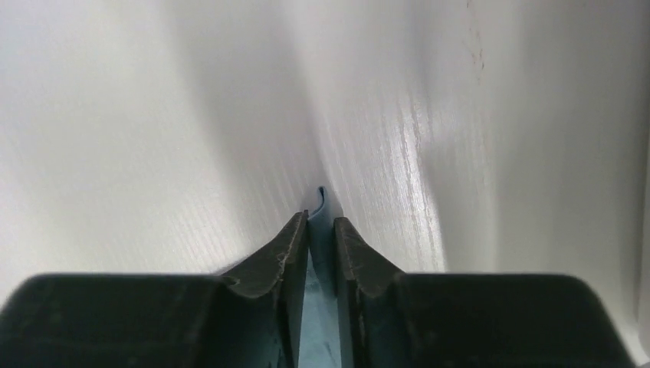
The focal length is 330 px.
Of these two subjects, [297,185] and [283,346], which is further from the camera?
[297,185]

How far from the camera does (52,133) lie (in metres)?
0.14

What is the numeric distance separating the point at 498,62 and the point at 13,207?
216 millimetres

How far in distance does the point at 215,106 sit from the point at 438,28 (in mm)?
93

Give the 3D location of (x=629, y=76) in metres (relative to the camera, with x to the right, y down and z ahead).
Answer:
(0.122, -0.044, 0.133)

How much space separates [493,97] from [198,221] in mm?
138

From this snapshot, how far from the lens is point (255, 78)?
131 mm

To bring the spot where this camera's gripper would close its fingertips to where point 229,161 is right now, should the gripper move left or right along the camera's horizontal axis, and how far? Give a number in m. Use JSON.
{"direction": "left", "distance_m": 0.038}

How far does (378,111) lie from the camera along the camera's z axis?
0.446 ft

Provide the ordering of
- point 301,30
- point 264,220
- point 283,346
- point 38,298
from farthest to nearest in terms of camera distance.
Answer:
point 264,220, point 301,30, point 283,346, point 38,298

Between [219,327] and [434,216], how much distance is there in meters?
0.13

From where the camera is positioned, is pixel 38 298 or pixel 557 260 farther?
pixel 557 260

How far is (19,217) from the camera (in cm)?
14.8

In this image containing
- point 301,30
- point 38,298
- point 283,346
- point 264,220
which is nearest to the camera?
point 38,298

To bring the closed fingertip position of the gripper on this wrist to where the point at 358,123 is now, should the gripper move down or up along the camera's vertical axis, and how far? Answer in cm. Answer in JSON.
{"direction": "up", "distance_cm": 4.2}

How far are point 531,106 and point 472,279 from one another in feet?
0.43

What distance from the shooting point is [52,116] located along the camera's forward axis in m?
0.13

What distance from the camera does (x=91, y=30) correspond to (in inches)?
4.91

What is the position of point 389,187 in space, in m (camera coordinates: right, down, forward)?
(0.028, 0.001, 0.146)

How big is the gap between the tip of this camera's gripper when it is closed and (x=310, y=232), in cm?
0.9

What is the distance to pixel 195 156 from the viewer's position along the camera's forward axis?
140 mm

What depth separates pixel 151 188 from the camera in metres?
0.14

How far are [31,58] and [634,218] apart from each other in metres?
0.27

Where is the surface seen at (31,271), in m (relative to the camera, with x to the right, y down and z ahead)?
(-0.141, 0.041, 0.156)

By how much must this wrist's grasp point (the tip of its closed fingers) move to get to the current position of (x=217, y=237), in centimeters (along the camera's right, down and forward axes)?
(-4.7, 0.7, 0.3)

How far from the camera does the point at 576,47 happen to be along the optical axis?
5.09 inches

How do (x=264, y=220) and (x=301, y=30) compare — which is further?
(x=264, y=220)
